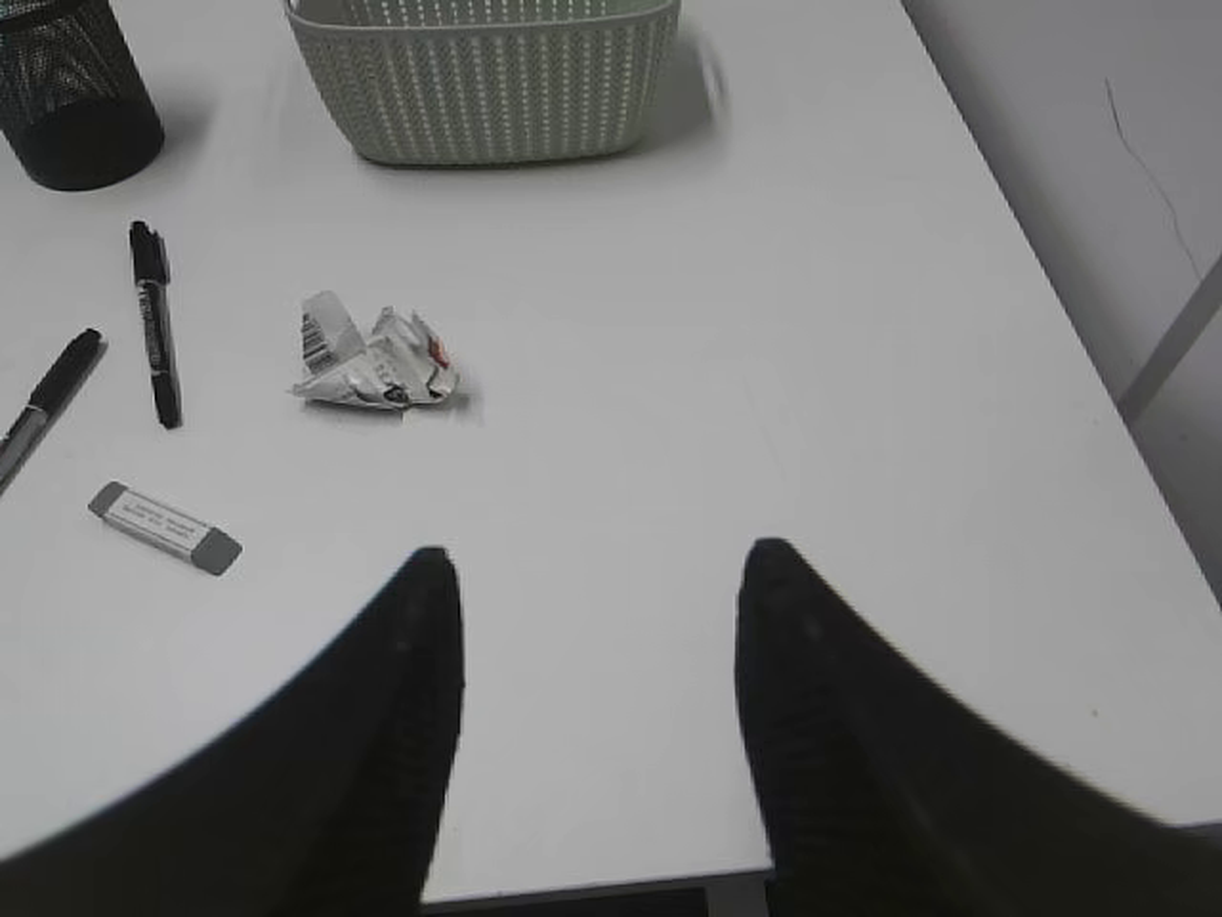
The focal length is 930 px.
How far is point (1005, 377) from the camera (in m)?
0.42
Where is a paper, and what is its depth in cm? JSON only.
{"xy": [377, 360], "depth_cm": 41.1}
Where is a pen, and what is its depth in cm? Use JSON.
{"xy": [153, 319], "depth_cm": 43.4}
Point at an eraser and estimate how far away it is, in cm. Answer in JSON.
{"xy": [165, 528], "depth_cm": 36.3}
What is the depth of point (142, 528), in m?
0.36
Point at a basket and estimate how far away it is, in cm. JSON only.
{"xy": [487, 77], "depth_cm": 46.1}
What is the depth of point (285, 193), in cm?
49.8
